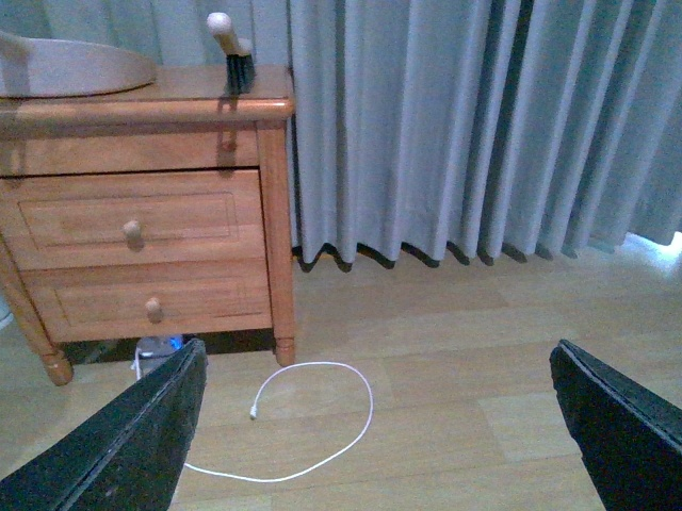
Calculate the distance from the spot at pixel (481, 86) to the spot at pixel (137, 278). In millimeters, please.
763 mm

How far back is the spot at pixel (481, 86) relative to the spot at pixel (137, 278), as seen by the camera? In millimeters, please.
214 mm

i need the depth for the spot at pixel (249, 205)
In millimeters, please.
637 mm

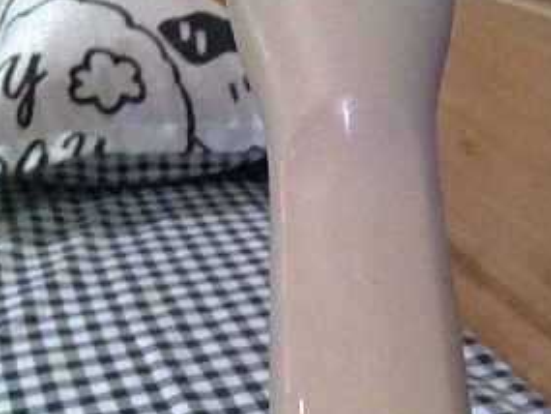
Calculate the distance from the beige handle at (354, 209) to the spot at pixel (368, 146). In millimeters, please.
10 mm

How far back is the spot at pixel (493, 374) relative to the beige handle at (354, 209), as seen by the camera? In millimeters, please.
449 mm

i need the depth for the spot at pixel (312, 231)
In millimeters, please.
93 mm

